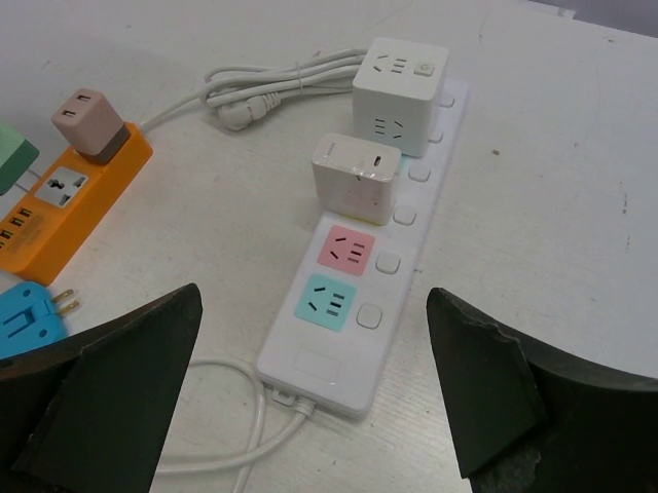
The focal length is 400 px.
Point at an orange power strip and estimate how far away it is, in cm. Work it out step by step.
Position in the image: (48, 225)
Endpoints: (42, 176), (99, 221)
Size in the image = sqrt((99 - 42)**2 + (221 - 176)**2) = 73 px
Actual size ~ 5.8 cm
Distance = focal length * actual size / size in the image = 400 * 5.8 / 73 = 31.8 cm
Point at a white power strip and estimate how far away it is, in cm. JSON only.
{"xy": [325, 349], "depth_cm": 25.9}
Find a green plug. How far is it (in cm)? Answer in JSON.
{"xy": [19, 153], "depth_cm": 26.2}
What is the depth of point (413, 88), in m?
0.279
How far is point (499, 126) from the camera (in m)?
0.376
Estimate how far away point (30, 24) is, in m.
0.492
